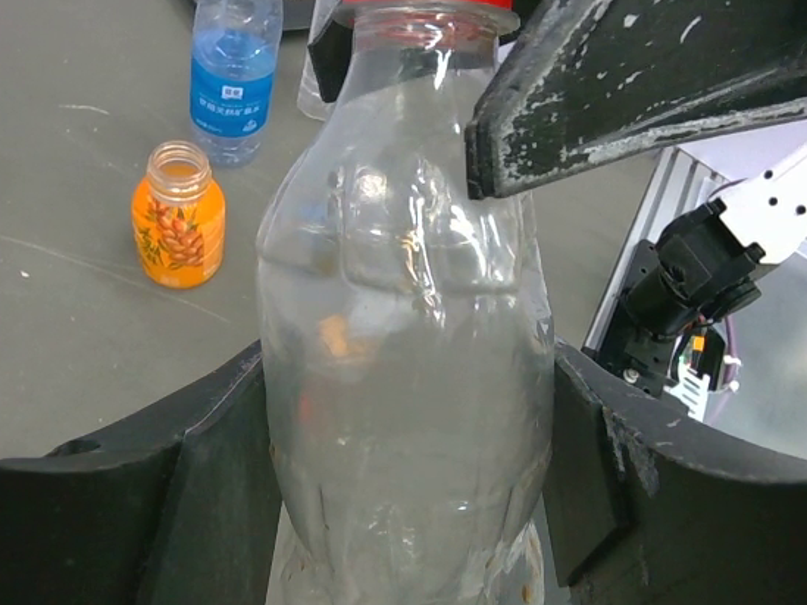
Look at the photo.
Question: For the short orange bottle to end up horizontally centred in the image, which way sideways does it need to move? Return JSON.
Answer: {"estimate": "right"}

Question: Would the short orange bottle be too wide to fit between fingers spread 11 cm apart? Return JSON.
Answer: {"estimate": false}

